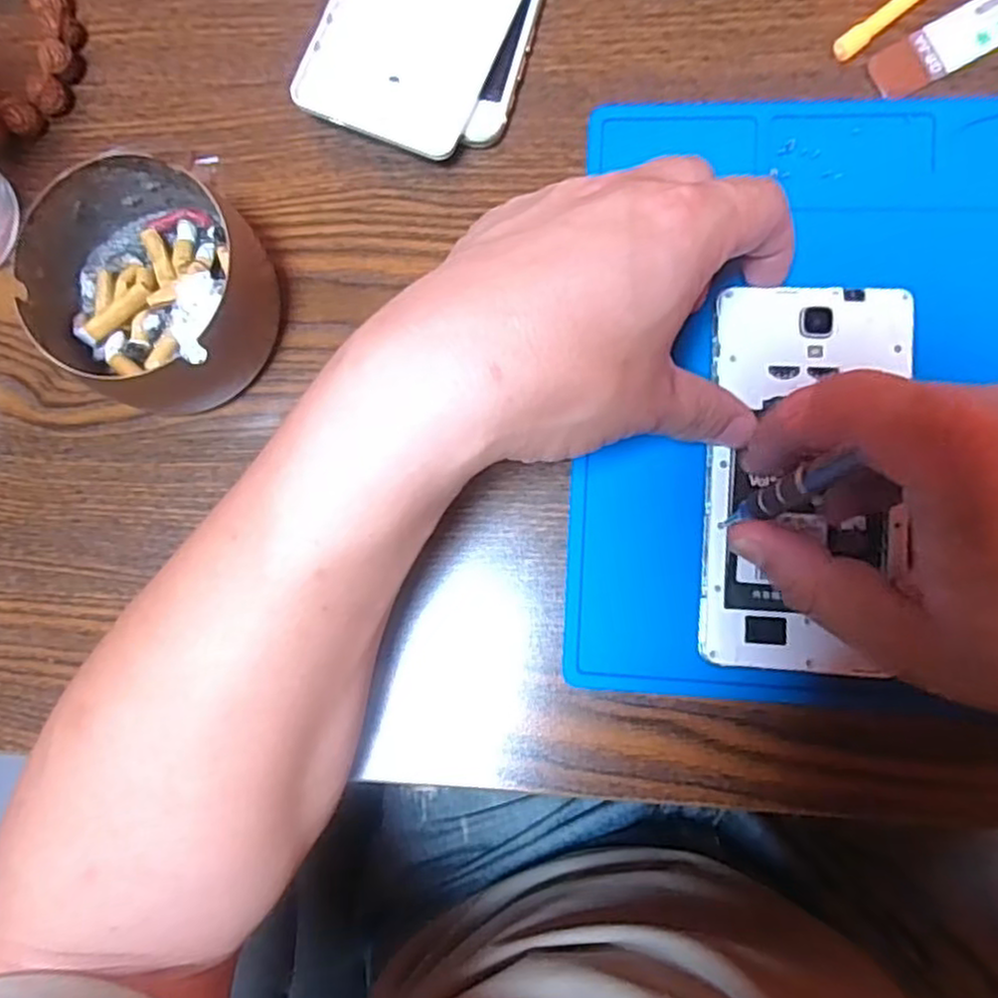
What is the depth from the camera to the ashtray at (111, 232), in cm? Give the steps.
Opposite edges: (17, 282), (280, 284)
Actual span across the line of sight: about 10.3 cm
Span in pixels = sqrt((280 - 17)^2 + (284 - 282)^2) = 263 px
Focal length: about 730 px
Distance from the camera = focal length * actual span / span in pixels = 730 * 10.3 / 263 = 28.6 cm
